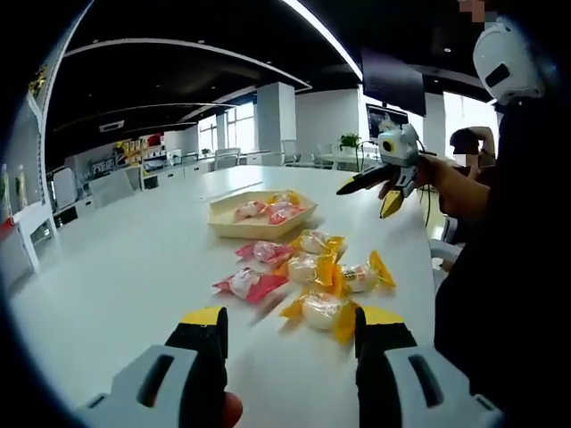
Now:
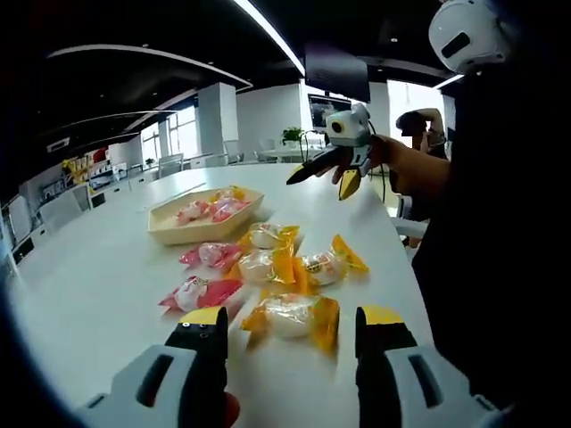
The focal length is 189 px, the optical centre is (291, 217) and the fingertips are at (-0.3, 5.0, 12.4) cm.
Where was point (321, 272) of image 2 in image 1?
[355, 280]
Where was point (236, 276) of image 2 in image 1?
[284, 273]
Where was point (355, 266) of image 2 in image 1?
[384, 280]
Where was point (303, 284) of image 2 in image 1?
[338, 288]
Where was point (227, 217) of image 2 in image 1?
[282, 220]
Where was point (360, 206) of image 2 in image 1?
[402, 225]
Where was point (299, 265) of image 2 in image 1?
[338, 272]
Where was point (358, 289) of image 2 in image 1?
[382, 300]
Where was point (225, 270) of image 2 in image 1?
[275, 267]
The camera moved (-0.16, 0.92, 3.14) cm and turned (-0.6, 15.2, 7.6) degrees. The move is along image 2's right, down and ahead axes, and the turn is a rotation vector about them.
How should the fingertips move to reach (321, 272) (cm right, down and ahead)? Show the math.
Same point in image 1: (355, 280)
Lens distortion: too large to triangulate
Depth ~ 15.0 cm
Right of the camera ~ 2.5 cm
Down from the camera ~ 4.6 cm
From the fingertips = (right, down, depth) - fingertips = (2.5, 4.6, 15.0) - (-0.3, 5.0, 12.4) = (2.8, -0.4, 2.6) cm
Would closing now pinch that exact spot? no
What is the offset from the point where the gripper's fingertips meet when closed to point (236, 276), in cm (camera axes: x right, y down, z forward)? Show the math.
Same point in image 1: (284, 273)
Lens distortion: small
With the camera's turn undone = (284, 273) rotated by (0.6, -15.2, -7.6) degrees = (240, 277)
Shift in x = 240 - 236 = 4 px, too small to triangulate
Depth ~ 16.1 cm
Right of the camera ~ -5.0 cm
Down from the camera ~ 5.5 cm
From the fingertips = (right, down, depth) - fingertips = (-5.0, 5.5, 16.1) - (-0.3, 5.0, 12.4) = (-4.7, 0.5, 3.7) cm
Would closing now pinch that exact spot? no
